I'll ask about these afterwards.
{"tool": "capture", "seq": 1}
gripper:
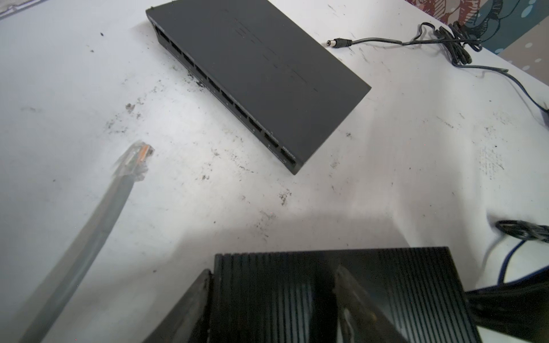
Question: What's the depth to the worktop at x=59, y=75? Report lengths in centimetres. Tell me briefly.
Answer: Depth: 13.5 cm.

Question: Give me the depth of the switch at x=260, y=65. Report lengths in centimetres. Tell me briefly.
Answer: 14.8 cm, roughly.

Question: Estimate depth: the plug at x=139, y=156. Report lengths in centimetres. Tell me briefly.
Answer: Looks like 11.5 cm.

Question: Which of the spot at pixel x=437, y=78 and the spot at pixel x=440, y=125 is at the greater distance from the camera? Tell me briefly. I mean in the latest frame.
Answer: Probably the spot at pixel x=437, y=78.

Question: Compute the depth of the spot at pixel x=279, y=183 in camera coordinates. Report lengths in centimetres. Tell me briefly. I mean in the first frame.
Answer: Maybe 14.0 cm.

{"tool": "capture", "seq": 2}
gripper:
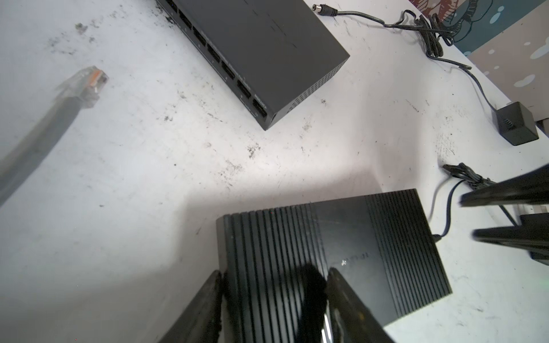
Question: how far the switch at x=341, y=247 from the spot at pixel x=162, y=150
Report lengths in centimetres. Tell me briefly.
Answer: Close to 11.4 cm.

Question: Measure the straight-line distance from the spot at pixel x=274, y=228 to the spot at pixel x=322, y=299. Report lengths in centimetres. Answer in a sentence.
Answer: The distance is about 3.8 cm.

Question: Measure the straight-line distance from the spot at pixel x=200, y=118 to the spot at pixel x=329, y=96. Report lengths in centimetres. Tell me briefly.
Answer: Approximately 11.7 cm.

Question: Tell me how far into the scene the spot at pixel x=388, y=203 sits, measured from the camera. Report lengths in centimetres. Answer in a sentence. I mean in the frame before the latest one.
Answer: That's 15.5 cm.

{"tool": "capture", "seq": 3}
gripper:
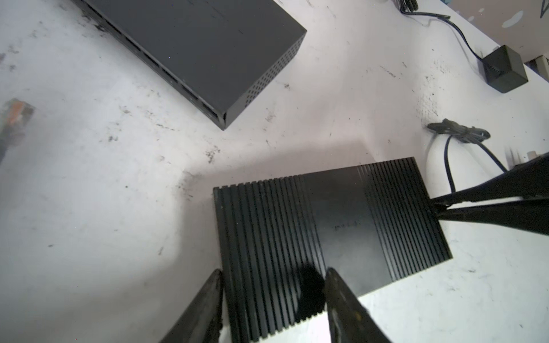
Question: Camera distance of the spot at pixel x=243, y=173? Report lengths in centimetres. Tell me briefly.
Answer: Somewhere near 13.0 cm.

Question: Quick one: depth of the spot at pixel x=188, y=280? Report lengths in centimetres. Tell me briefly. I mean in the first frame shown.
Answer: Around 10.6 cm.

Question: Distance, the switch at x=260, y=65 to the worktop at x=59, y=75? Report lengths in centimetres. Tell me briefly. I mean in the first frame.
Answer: Around 14.2 cm.

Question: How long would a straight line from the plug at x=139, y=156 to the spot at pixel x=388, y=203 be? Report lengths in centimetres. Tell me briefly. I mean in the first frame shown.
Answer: 18.0 cm or so.

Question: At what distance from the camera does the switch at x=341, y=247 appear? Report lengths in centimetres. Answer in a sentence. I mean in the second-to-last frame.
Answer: The camera is 10.4 cm from the switch at x=341, y=247.

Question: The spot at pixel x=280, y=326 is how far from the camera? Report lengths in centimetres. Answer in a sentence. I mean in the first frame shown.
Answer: I'd estimate 8.3 cm.

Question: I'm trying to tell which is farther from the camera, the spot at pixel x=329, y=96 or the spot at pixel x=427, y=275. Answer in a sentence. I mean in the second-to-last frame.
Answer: It would be the spot at pixel x=329, y=96.

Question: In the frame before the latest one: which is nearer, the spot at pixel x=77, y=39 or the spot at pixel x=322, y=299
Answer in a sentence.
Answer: The spot at pixel x=322, y=299 sits closer.

